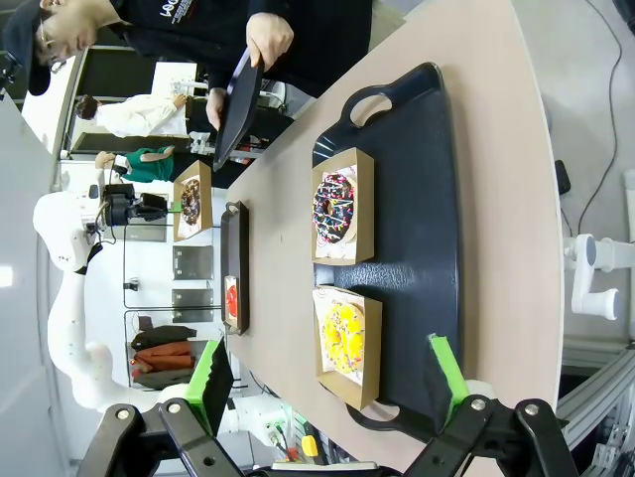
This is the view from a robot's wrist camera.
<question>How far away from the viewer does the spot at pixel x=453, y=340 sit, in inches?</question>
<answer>~12.9 inches.</answer>
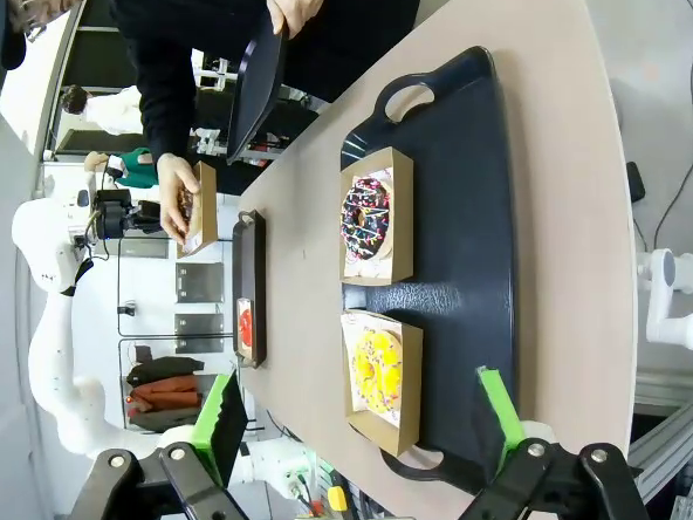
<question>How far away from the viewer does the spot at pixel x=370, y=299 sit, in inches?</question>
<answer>~20.8 inches.</answer>
